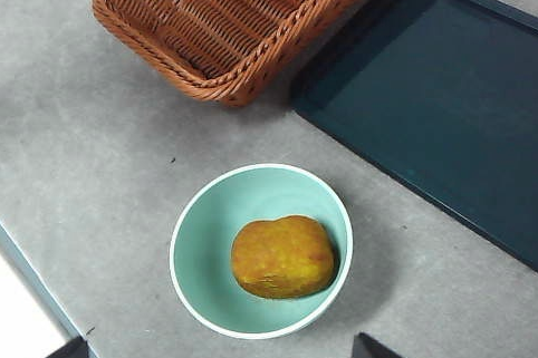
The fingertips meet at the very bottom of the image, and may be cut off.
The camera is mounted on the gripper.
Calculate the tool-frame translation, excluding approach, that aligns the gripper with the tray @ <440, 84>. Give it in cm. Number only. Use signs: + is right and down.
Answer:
(16.7, -3.7)
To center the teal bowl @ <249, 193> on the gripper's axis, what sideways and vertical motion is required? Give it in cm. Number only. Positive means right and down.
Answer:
(2.1, 3.5)
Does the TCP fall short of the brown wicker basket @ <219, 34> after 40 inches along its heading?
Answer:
no
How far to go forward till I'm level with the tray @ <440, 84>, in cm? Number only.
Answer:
29.3
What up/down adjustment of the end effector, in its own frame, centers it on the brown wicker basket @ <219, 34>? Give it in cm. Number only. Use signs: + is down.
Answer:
-7.3
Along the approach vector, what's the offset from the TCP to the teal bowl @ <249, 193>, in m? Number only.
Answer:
0.247
